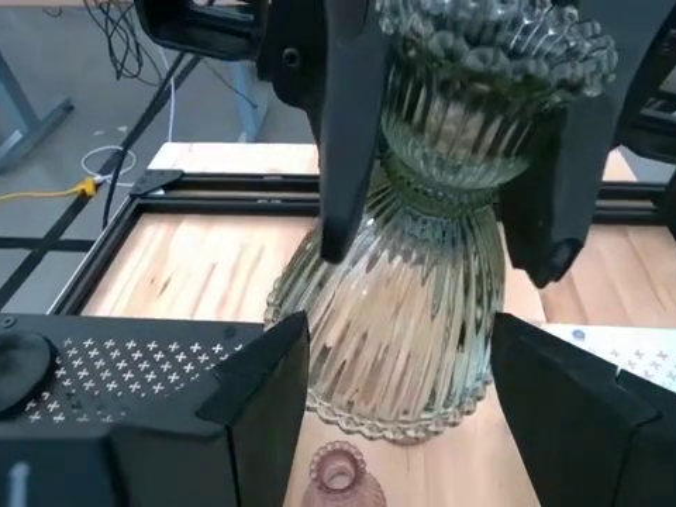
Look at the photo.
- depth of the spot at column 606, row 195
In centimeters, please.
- 61.6 centimeters
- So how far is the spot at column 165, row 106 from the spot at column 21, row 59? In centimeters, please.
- 130.5 centimeters
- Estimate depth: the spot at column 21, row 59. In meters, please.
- 3.236 meters
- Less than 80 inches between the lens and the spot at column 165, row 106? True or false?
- false
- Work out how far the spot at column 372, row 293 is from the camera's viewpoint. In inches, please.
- 4.1 inches
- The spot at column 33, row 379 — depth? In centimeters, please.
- 31.1 centimeters
